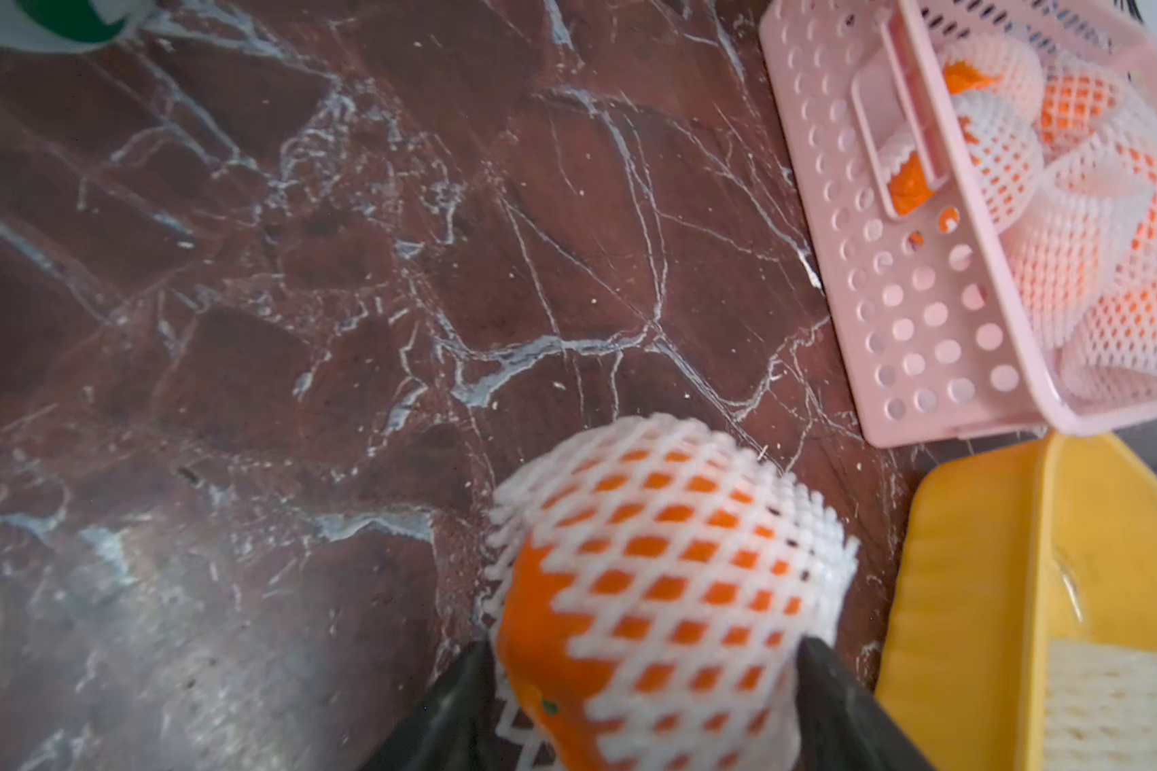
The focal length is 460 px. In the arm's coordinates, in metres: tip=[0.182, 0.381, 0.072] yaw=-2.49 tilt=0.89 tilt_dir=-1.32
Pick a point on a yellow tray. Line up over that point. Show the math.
Yellow tray: pixel (1026, 505)
Spot straight below the gripper: (643, 663)
Offset right in the image ≈ 0.154 m
Offset up in the image ≈ 0.041 m
Image right, in the arm's axes = (cos(yaw), sin(yaw)) = (cos(-2.49), sin(-2.49)) = (-0.795, -0.606)
Image up, in the arm's axes = (-sin(yaw), cos(yaw)) = (0.606, -0.795)
Move = offset right × image right + offset up × image up = 0.154 × (-0.795, -0.606) + 0.041 × (0.606, -0.795) = (-0.098, -0.126) m
New position = tip + move = (0.182, 0.381) + (-0.098, -0.126) = (0.084, 0.255) m
Distance to move = √((-0.098)² + (-0.126)²) = 0.160 m
Lined up before moving (within 0.02 m)? 0.160 ≥ 0.02, so no
